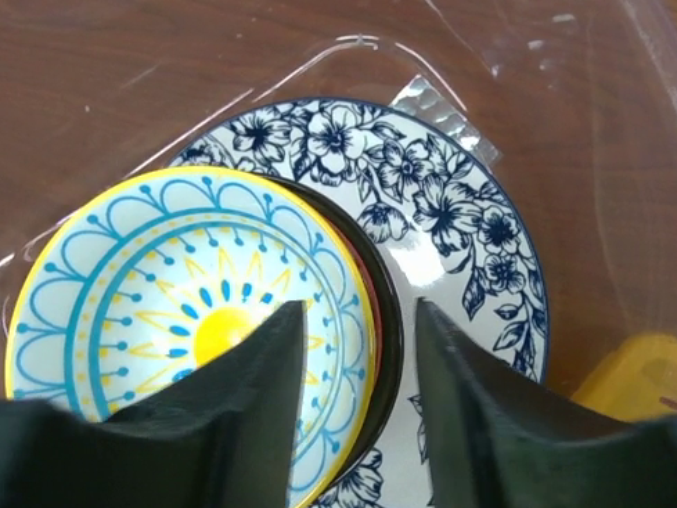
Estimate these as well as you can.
What is the distance between the camera and the blue-patterned plate near column 449, row 212? I need it in cm. Round it. Answer in JSON.

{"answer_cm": 26}

What is the distance between the camera and the yellow tray near column 658, row 378? I need it in cm. Round it. Answer in JSON.

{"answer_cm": 25}

What is the distance between the camera and pixel column 76, row 249? I need it in cm. Round it. Answer in JSON.

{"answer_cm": 19}

What is the distance between the camera and the yellow-teal bowl near column 172, row 321? I need it in cm. Round it. Answer in JSON.

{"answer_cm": 22}

What is the distance between the camera and pixel column 245, row 7? I need it in cm. Round it. Answer in JSON.

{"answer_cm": 36}

